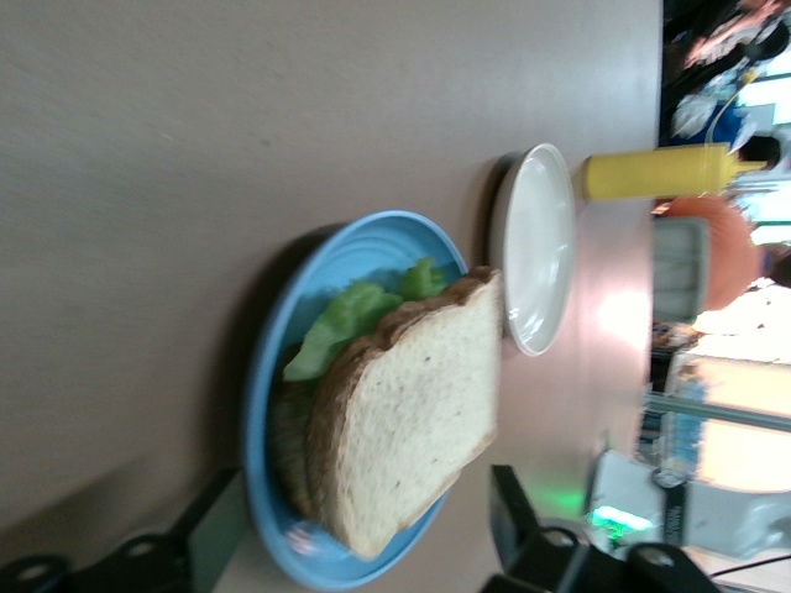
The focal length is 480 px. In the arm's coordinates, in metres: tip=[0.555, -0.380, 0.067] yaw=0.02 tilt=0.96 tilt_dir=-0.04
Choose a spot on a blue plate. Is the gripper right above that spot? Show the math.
Blue plate: pixel (383, 243)
Spot straight below the gripper: (230, 433)
Gap right in the image ≈ 0.104 m
Gap up in the image ≈ 0.079 m
Image right, in the arm's axes = (cos(yaw), sin(yaw)) = (cos(0.02), sin(0.02)) = (1.000, 0.020)
Image up, in the arm's axes = (-sin(yaw), cos(yaw)) = (-0.020, 1.000)
Move = gap right × image right + gap up × image up = 0.104 × (1.000, 0.020) + 0.079 × (-0.020, 1.000) = (0.102, 0.081) m
Goal = tip + move = (0.555, -0.380) + (0.102, 0.081) = (0.657, -0.299) m
Length of the move = √(0.102² + 0.081²) = 0.130 m
Lined up (within 0.02 m)? 0.130 ≥ 0.02, so no
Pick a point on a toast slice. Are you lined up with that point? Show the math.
Toast slice: pixel (404, 407)
Spot straight below the gripper: (230, 433)
Gap right in the image ≈ 0.053 m
Gap up in the image ≈ 0.006 m
Image right, in the arm's axes = (cos(yaw), sin(yaw)) = (cos(0.02), sin(0.02)) = (1.000, 0.020)
Image up, in the arm's axes = (-sin(yaw), cos(yaw)) = (-0.020, 1.000)
Move = gap right × image right + gap up × image up = 0.053 × (1.000, 0.020) + 0.006 × (-0.020, 1.000) = (0.053, 0.007) m
Goal = tip + move = (0.555, -0.380) + (0.053, 0.007) = (0.608, -0.373) m
Length of the move = √(0.053² + 0.007²) = 0.053 m
Lined up (within 0.02 m)? 0.053 ≥ 0.02, so no
